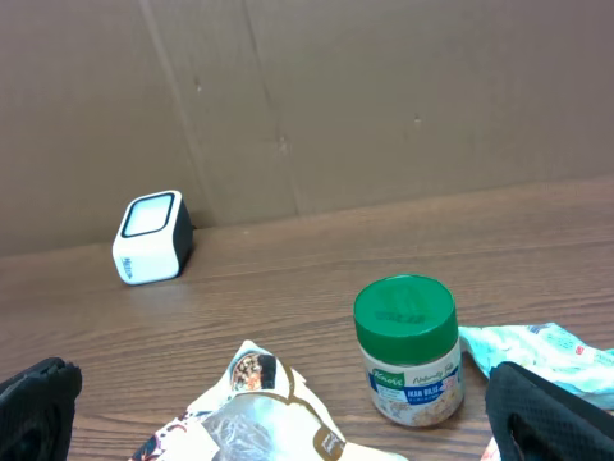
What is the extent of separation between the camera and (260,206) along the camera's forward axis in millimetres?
677

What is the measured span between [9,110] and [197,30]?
0.385m

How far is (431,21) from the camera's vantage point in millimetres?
508

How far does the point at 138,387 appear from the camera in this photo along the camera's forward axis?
382 mm

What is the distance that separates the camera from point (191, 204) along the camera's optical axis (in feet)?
2.293

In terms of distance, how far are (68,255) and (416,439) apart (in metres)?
0.694

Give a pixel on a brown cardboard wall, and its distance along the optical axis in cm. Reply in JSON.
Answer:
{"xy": [397, 90], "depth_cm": 55.4}

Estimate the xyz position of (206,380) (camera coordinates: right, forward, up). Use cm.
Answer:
(-9.1, 37.2, -13.6)

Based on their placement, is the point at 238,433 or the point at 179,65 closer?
the point at 238,433

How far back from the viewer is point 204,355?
40.4cm

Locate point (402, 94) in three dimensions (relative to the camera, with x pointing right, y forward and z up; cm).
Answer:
(12.6, 55.5, 18.1)

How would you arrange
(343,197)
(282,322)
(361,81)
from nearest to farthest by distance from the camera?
(282,322) < (361,81) < (343,197)

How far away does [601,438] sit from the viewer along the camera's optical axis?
66mm

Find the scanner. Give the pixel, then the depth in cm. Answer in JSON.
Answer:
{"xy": [151, 237], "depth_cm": 55.0}

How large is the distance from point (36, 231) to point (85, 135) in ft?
0.882

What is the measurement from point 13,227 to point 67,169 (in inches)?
8.67

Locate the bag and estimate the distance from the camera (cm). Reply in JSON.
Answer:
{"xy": [257, 416], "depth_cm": 28.5}

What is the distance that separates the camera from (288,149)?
2.034ft

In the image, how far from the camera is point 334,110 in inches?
22.87

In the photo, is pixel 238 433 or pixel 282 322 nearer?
pixel 238 433
